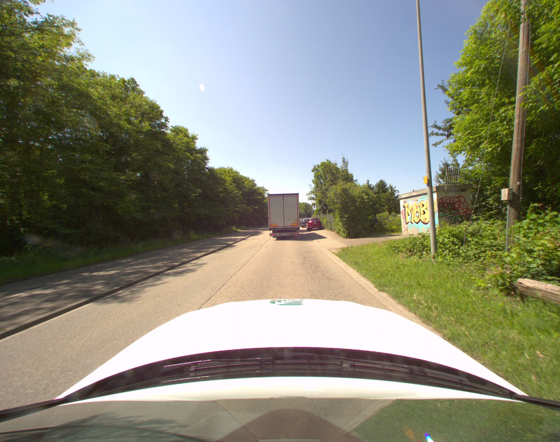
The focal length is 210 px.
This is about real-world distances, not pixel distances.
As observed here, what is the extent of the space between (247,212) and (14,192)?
1558 inches

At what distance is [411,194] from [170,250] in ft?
51.6

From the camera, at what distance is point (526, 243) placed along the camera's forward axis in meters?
3.51

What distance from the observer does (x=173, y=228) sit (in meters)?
20.4

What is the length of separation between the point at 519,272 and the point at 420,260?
231 cm

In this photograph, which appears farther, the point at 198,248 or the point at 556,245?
the point at 198,248

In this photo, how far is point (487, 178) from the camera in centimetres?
1200

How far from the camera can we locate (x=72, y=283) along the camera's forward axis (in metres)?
6.23

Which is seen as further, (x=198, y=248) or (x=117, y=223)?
(x=117, y=223)

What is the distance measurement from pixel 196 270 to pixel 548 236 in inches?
333

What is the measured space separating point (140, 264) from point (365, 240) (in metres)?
11.8

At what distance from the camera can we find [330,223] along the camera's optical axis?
22.6 meters

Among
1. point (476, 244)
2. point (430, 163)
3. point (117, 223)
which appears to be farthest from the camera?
point (117, 223)

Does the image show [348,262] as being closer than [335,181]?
Yes

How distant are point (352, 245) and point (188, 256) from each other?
8.50m

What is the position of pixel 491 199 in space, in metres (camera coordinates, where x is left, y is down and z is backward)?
(-11.30, -1.07, -11.39)

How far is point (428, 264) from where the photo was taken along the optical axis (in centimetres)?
522

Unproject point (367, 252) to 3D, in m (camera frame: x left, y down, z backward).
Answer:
(-3.21, 1.24, -8.08)

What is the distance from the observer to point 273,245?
13.4 m

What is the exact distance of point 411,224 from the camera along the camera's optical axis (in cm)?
1300

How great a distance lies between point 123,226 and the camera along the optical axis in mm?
16080

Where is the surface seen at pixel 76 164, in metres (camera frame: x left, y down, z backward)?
(11.98, -3.14, -12.11)

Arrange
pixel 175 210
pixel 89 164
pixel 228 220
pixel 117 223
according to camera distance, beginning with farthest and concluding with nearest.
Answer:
pixel 228 220 > pixel 175 210 > pixel 117 223 > pixel 89 164
